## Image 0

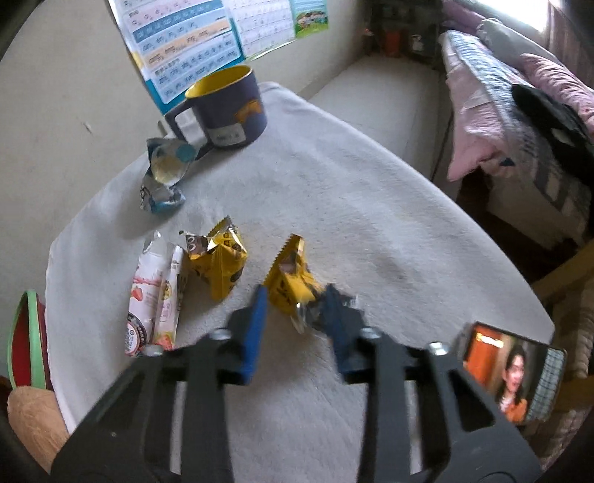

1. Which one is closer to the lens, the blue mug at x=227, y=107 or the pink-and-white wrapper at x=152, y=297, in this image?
The pink-and-white wrapper.
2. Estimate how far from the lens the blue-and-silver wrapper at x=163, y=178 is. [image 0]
20.3 cm.
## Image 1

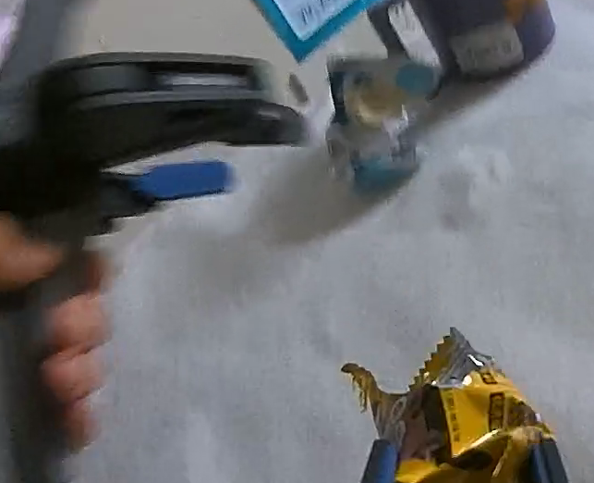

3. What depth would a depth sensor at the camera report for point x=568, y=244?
21.1 cm.
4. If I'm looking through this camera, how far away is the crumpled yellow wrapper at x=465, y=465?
10.9 cm.
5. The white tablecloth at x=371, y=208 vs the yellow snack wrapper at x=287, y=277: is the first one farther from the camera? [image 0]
Yep.
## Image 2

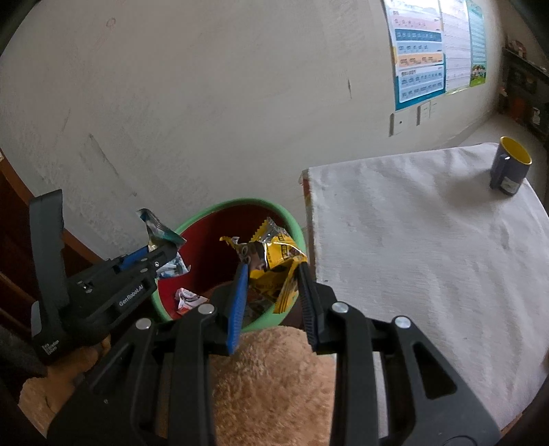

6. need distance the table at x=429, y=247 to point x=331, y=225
14.8 cm.
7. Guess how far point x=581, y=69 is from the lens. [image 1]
29.2 cm.
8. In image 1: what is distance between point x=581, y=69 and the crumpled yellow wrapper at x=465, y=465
26.8 cm.
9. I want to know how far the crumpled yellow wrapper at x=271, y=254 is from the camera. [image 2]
12.5 cm.
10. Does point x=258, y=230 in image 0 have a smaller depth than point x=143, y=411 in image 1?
Yep.
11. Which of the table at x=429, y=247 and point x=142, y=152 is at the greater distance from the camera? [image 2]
Point x=142, y=152.
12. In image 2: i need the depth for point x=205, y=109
36.9 cm.
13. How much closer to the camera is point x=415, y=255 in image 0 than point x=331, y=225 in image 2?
14.1 cm.
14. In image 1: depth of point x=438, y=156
30.7 cm.
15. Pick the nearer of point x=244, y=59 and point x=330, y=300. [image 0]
Point x=330, y=300.
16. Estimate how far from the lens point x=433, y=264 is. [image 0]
15.1 cm.
